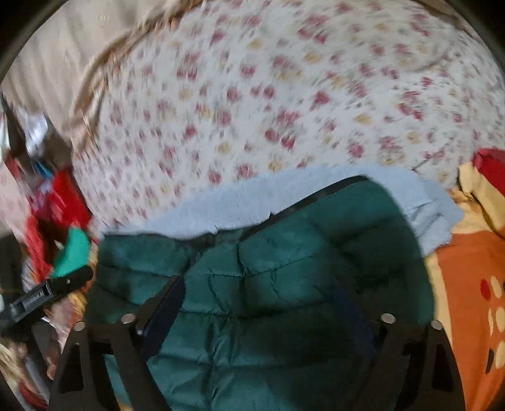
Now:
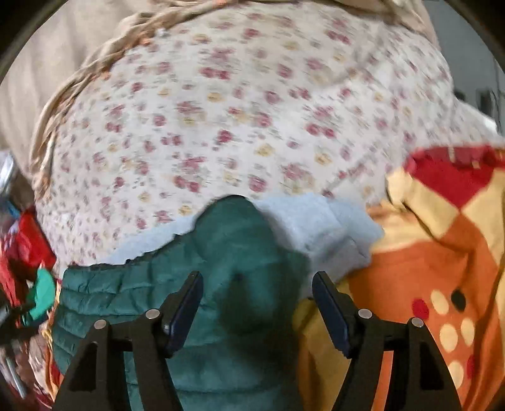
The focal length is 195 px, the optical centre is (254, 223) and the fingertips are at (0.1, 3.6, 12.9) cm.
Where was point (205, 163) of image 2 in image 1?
[300, 121]
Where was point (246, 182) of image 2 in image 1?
[345, 146]
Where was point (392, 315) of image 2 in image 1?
[467, 292]
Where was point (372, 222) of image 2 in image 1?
[455, 204]
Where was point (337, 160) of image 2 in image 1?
[424, 142]
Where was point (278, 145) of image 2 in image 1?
[374, 117]
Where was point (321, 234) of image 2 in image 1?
[417, 207]
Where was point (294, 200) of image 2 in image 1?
[388, 171]
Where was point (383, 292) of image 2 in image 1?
[460, 270]
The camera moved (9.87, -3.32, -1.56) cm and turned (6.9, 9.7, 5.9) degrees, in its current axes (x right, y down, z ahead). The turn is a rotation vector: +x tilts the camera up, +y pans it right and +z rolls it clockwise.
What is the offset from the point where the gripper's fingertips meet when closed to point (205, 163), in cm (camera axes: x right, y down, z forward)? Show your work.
Same point in image 1: (300, 121)
Lens distortion: too large to triangulate
Estimated depth ≈ 33.1 cm
Right of the camera ≈ -8.8 cm
Down from the camera ≈ -10.8 cm
Offset = (right, down, depth) - fingertips = (-8.8, -10.8, 33.1) - (0.1, 3.6, 12.9) = (-8.9, -14.4, 20.2) cm
If I closed now, would that point be between the fingertips? no
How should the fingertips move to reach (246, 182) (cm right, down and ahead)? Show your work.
Same point in image 1: (345, 146)
Lens distortion: too large to triangulate
Estimated depth ≈ 32.8 cm
Right of the camera = (x - centre x) × depth / focal length = (246 - 254) × 32.8 / 195 = -1.3 cm
Down from the camera = (y - centre y) × depth / focal length = (182 - 223) × 32.8 / 195 = -6.9 cm
Offset = (right, down, depth) - fingertips = (-1.3, -6.9, 32.8) - (0.1, 3.6, 12.9) = (-1.4, -10.5, 19.9) cm
If I closed now, would that point be between the fingertips? no
